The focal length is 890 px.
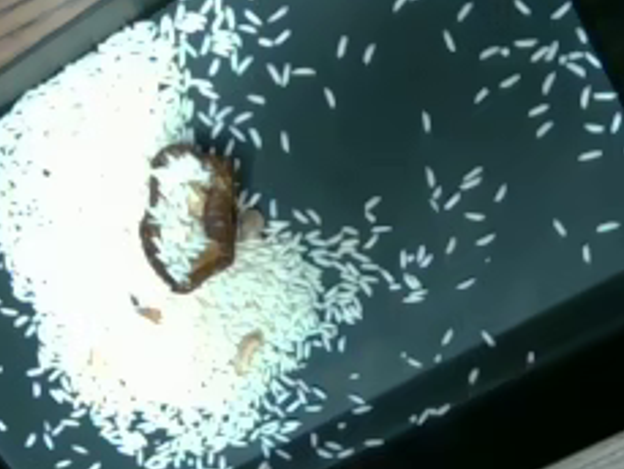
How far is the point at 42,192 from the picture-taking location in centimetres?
28.6

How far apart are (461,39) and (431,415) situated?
129 mm

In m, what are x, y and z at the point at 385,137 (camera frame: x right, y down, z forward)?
(0.023, -0.030, 0.281)

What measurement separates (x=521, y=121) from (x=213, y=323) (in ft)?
0.394

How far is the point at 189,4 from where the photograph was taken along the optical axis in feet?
0.877

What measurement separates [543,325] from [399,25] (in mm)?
112

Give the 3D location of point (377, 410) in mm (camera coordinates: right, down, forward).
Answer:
(23, 62, 313)

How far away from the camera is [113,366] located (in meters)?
0.307

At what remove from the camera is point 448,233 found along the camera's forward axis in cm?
29.2

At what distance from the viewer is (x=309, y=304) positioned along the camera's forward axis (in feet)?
0.981

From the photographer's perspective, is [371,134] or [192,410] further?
[192,410]

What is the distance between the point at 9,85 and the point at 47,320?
0.264ft

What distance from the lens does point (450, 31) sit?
0.271 m

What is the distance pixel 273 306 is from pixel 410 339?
0.048 m

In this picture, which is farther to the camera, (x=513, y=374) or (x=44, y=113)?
(x=513, y=374)

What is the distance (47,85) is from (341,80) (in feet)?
0.301

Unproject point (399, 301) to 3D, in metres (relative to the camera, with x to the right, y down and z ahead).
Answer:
(0.029, 0.023, 0.299)

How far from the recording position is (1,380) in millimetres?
309

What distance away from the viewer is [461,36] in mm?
271

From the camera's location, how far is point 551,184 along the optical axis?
286mm
